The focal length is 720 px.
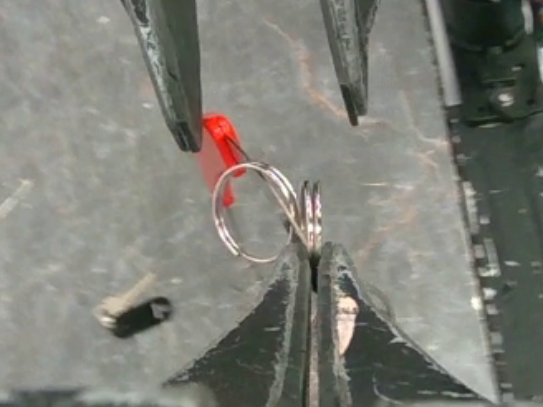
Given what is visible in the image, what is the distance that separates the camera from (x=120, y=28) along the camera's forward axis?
73.9 cm

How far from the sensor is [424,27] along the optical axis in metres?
0.643

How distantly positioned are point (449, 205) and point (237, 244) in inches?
6.53

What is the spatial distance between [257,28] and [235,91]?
0.080 meters

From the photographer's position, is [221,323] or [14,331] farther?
[14,331]

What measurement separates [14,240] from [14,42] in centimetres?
25.5

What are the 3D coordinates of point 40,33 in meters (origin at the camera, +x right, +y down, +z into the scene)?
(-0.242, -0.179, 0.764)

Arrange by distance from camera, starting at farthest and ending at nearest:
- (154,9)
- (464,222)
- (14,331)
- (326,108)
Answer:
(326,108) > (14,331) > (464,222) > (154,9)

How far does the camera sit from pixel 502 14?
55.6cm

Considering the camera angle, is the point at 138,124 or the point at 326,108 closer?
the point at 326,108

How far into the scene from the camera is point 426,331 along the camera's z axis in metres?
0.491

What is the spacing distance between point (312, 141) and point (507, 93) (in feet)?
0.542

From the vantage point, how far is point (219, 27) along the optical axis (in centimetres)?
70.5

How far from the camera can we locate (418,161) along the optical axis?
0.567 meters

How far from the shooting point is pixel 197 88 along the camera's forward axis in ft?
0.592

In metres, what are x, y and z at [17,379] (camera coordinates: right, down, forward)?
(-0.186, 0.129, 0.547)

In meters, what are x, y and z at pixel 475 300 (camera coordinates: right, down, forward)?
(0.144, 0.068, 0.495)

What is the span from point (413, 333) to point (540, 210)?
133mm

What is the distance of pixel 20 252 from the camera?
611mm

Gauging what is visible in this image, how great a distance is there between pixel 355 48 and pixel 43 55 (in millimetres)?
641

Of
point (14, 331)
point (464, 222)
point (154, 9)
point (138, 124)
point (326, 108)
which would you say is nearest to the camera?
point (154, 9)

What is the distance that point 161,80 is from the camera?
0.168 metres
